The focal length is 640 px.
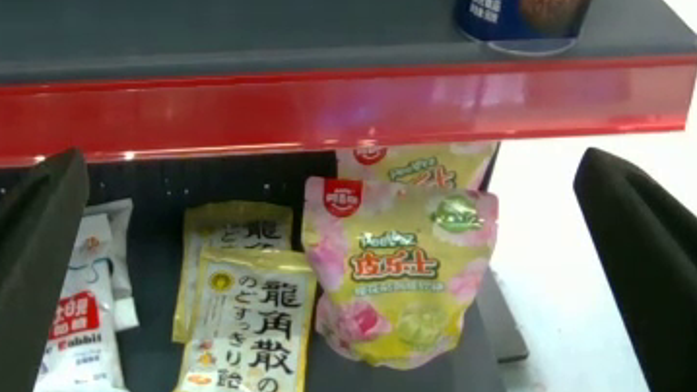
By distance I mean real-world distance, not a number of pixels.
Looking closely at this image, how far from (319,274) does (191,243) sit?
0.661 ft

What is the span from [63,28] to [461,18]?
0.705 ft

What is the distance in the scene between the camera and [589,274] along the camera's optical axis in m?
1.43

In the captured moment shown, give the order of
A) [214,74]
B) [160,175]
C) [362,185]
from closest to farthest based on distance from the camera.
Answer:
[214,74], [362,185], [160,175]

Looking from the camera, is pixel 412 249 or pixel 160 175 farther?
pixel 160 175

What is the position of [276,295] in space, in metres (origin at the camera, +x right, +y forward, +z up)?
(-0.083, 0.716, -0.113)

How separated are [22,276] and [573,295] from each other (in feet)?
4.66

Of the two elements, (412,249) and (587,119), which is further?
(412,249)

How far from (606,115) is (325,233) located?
30.1cm

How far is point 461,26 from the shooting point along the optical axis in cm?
34.7

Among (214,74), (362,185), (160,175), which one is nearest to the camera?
(214,74)

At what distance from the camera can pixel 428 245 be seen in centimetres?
60.8

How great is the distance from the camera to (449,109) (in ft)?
1.12

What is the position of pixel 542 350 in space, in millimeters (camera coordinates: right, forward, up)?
(382, 1312, -308)

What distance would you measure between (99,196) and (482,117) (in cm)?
58.1

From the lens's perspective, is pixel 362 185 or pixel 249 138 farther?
pixel 362 185

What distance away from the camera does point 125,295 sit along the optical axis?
695 mm

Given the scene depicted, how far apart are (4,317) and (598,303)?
4.706ft

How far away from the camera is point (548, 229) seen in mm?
1496

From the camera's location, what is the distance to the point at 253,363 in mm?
655

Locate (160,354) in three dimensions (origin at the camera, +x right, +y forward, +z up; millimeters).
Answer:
(-205, 671, -172)

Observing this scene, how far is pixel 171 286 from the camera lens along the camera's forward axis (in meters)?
0.74

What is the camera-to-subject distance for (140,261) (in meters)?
0.76
